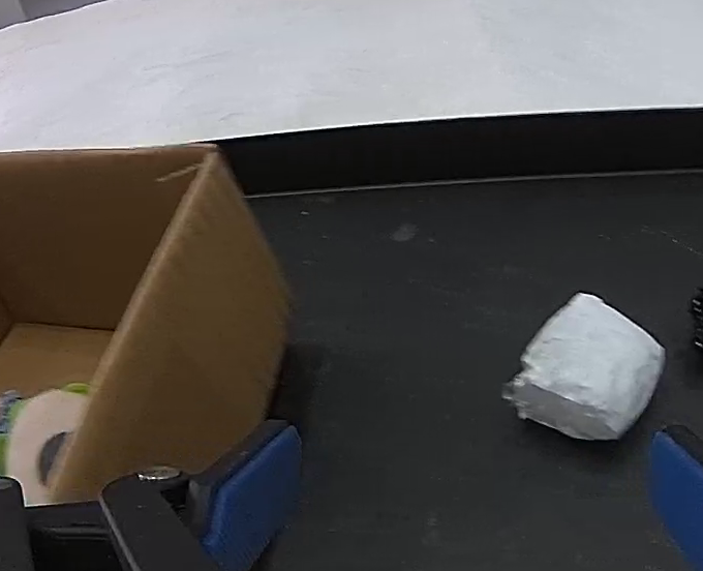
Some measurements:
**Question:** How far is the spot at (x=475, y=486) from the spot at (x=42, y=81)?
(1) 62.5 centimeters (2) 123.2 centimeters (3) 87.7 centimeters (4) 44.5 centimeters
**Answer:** 4

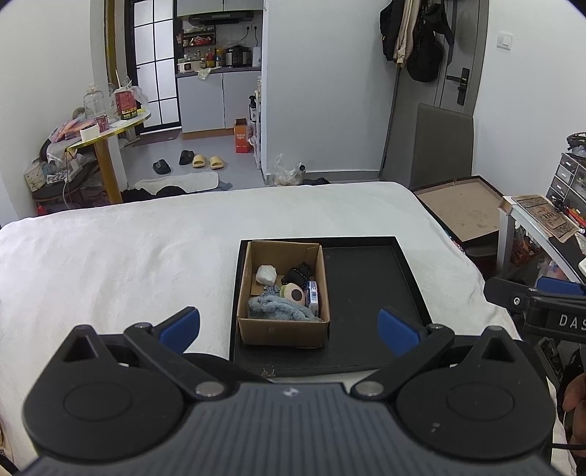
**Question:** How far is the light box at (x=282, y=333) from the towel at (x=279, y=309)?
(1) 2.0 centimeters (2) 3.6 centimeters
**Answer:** 2

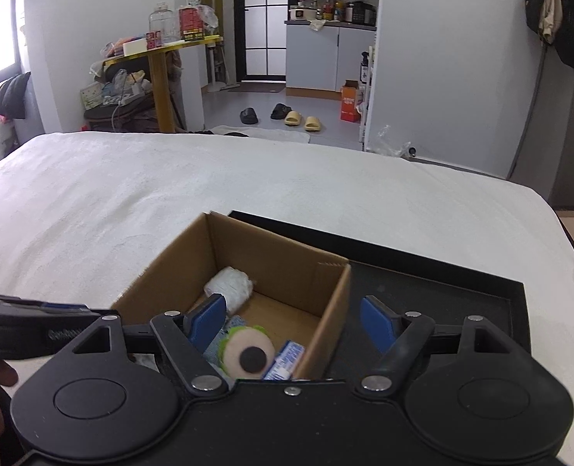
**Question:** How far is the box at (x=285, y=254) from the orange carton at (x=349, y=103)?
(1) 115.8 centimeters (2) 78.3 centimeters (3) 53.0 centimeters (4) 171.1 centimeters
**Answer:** 4

